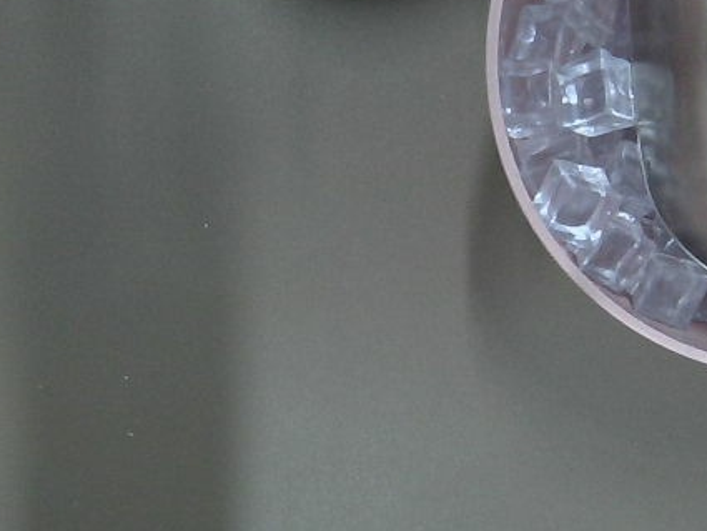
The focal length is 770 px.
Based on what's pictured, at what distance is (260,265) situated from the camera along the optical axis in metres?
0.337

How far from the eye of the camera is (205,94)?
33.6cm

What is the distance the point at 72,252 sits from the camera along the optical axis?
339 millimetres

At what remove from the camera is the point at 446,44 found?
13.12 inches

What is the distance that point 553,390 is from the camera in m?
0.336

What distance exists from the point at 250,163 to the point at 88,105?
7.4cm

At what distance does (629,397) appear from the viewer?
0.335 metres

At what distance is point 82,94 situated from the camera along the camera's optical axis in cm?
33.7

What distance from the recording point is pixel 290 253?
0.337 m

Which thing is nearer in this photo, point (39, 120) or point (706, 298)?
point (706, 298)

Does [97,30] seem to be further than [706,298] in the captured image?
Yes

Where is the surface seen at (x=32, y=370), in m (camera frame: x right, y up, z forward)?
(-0.141, -0.046, 0.340)

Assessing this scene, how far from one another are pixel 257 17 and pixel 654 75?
0.166 metres

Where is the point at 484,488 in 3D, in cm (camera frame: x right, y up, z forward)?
(5.8, -9.9, 33.8)

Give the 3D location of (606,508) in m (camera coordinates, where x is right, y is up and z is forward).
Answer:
(0.112, -0.108, 0.337)

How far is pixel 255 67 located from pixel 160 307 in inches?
4.41

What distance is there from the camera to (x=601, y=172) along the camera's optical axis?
27.3 centimetres

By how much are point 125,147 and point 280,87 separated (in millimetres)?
72

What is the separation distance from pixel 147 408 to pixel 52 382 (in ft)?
0.141

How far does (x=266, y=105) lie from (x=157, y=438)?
0.504 feet

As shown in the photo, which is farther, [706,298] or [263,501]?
[263,501]
